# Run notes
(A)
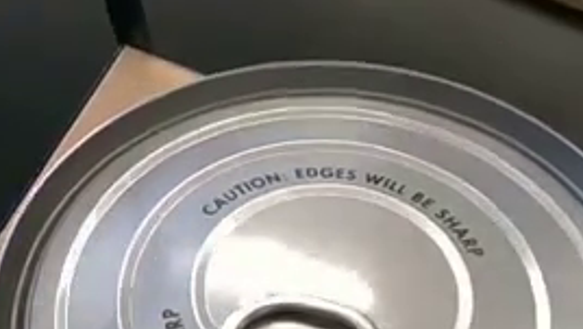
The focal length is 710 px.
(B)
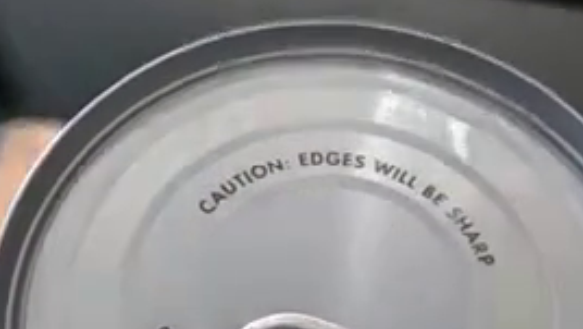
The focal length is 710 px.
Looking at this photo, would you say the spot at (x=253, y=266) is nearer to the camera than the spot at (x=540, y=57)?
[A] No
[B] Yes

B

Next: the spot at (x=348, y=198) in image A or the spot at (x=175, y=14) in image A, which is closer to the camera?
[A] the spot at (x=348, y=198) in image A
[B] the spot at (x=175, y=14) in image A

A

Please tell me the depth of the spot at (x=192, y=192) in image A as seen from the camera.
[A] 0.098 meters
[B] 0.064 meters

A

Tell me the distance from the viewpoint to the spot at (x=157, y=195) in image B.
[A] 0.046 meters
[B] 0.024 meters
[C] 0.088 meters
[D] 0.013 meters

C

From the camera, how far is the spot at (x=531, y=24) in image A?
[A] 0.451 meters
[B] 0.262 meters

B

